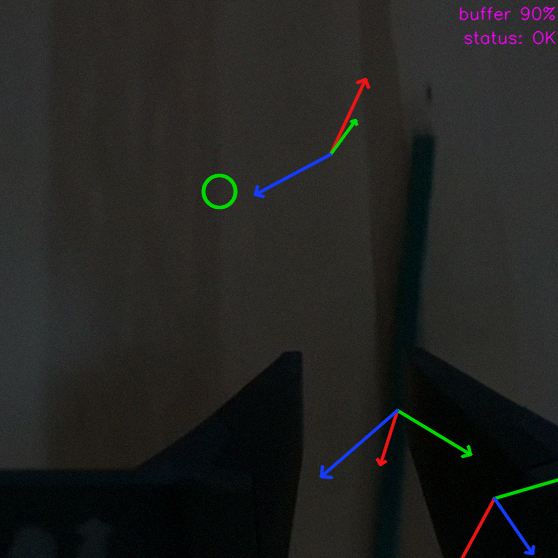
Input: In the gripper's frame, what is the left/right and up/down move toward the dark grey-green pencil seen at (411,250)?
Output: 2.3 cm to the right / 1.3 cm up
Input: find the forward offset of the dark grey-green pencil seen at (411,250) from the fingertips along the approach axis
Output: approximately 5.2 cm
